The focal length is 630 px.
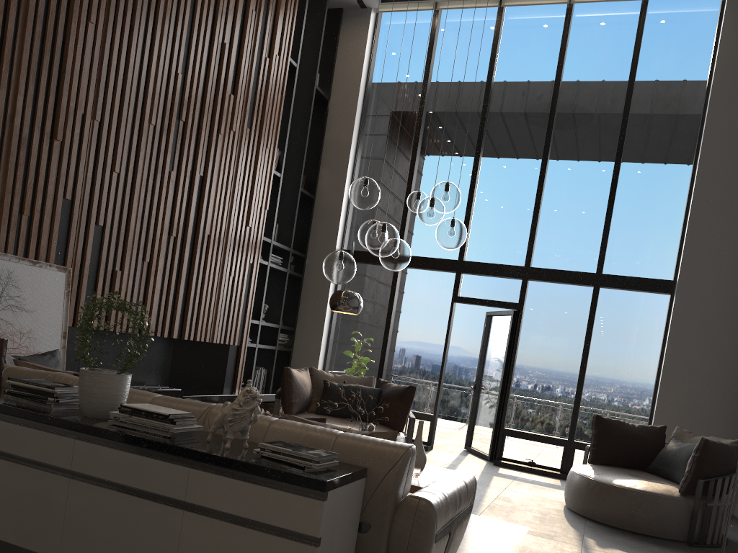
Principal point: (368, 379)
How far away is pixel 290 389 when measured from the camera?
6317 mm

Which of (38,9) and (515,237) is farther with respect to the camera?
(515,237)

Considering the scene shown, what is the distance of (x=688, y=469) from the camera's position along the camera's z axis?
5.21 meters

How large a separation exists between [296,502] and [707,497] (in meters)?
4.22

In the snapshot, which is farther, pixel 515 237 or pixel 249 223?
pixel 515 237

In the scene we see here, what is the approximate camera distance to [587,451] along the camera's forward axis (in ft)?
21.0

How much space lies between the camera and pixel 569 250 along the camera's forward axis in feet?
25.7

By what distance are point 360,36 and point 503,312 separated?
423 cm

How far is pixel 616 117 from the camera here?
765 centimetres

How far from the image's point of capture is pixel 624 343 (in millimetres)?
7593

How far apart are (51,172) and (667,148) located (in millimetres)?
6613

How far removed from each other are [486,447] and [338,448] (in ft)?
19.5

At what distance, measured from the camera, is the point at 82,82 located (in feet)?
15.5

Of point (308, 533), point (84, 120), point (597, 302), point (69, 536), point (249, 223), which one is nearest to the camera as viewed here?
point (308, 533)

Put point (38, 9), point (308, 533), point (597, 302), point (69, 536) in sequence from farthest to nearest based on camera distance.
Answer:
point (597, 302) → point (38, 9) → point (69, 536) → point (308, 533)

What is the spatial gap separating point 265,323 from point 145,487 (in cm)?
570

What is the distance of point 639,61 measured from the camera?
757 cm

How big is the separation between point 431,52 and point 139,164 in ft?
15.8

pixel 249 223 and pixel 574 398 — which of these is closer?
pixel 249 223

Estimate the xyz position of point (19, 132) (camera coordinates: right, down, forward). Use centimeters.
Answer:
(-239, -169, 432)

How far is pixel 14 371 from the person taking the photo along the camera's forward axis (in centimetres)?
334

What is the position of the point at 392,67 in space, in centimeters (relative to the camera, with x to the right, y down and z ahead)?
(32, -429, 867)

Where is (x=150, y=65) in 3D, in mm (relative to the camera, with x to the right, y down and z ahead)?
(-1837, -2647, 5315)
